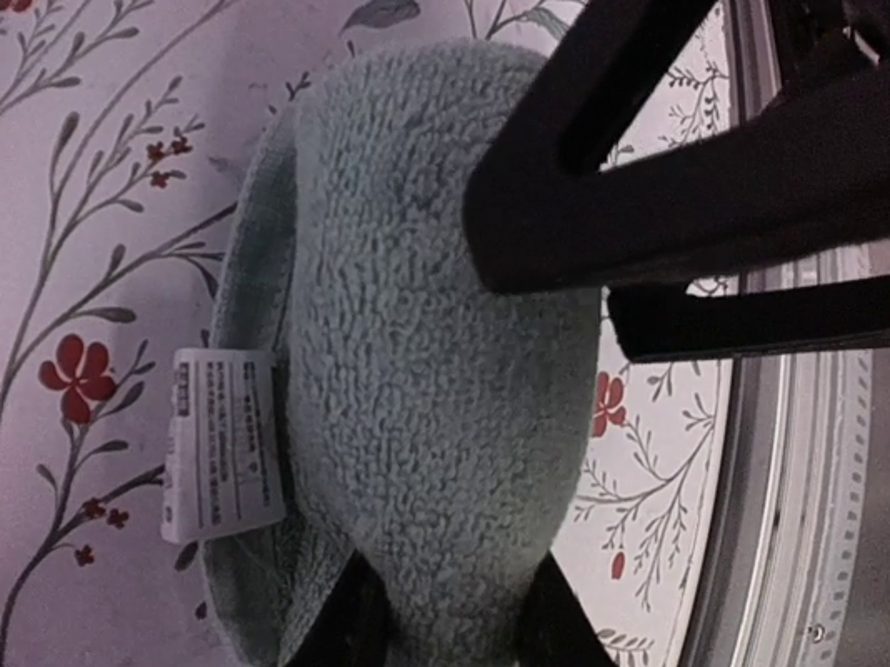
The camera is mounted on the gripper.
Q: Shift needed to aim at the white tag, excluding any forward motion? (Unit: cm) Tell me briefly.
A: I'd say 3.5 cm left and 2.9 cm up.
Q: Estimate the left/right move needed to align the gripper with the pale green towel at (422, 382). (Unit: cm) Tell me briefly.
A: Around 0.4 cm left.
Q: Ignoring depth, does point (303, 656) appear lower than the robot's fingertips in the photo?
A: Yes.
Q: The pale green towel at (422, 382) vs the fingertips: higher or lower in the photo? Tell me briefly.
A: The pale green towel at (422, 382) is higher in the photo.
